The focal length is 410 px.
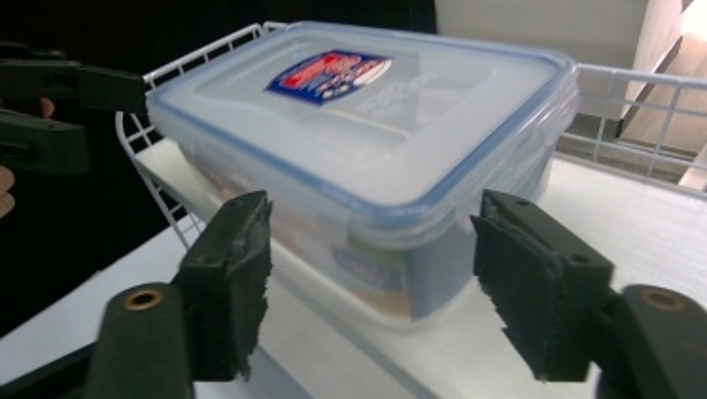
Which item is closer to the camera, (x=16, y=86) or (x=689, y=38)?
(x=16, y=86)

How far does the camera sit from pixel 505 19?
1519 mm

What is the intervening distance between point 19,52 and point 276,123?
0.20 m

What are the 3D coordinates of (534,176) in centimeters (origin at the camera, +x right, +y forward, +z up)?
(7.8, 17.9, 1.0)

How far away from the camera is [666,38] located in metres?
1.59

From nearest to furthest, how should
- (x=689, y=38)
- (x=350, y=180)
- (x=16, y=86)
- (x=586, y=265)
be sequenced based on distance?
(x=586, y=265) < (x=350, y=180) < (x=16, y=86) < (x=689, y=38)

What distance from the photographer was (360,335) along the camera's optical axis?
168 millimetres

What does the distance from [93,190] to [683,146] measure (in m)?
1.91

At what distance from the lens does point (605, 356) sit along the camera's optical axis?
0.07 meters

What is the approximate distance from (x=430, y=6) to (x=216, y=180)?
1635mm

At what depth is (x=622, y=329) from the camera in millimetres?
66

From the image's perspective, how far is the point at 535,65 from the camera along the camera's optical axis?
0.17m

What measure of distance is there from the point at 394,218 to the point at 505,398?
0.245 feet

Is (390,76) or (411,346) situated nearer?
(411,346)

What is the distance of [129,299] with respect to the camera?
0.07m

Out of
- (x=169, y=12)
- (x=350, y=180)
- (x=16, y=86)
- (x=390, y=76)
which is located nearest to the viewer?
(x=350, y=180)

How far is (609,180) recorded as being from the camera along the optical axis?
0.696 feet

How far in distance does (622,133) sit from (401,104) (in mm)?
1683

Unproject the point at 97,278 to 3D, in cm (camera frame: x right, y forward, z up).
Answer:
(-33.3, 52.0, -10.3)

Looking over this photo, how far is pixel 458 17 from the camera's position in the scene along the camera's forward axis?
64.35 inches

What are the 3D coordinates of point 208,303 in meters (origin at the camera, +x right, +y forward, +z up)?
(-0.025, 0.071, -0.018)

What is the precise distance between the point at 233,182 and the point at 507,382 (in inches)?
5.37

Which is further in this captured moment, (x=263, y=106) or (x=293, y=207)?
(x=263, y=106)
